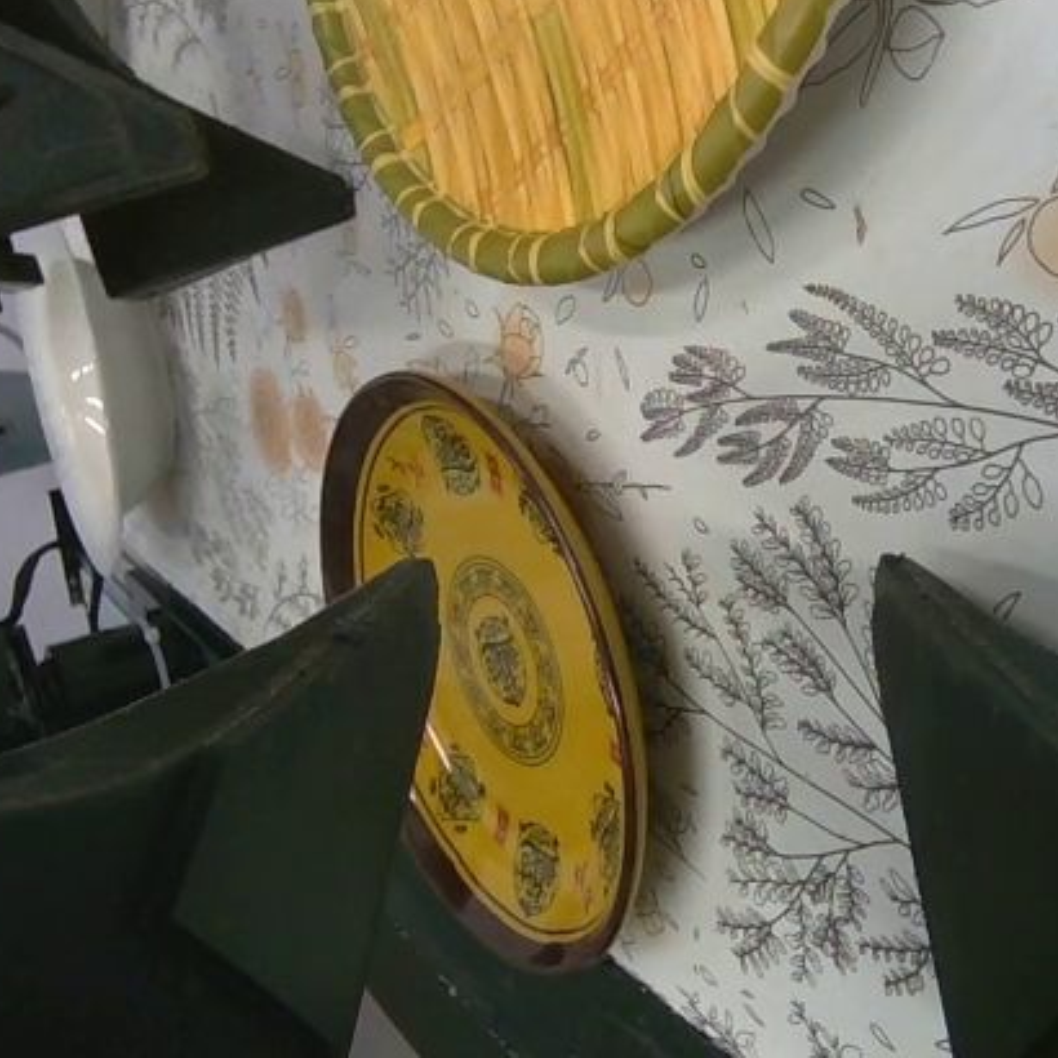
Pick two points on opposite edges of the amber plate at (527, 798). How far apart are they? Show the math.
Physical size ≈ 14.3 cm
Edge pixels: (396, 375), (588, 964)
Apparent size = sqrt((588 - 396)^2 + (964 - 375)^2) = 620 px
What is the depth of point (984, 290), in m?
0.14
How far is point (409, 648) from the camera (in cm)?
13.3
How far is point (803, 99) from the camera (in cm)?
15.7
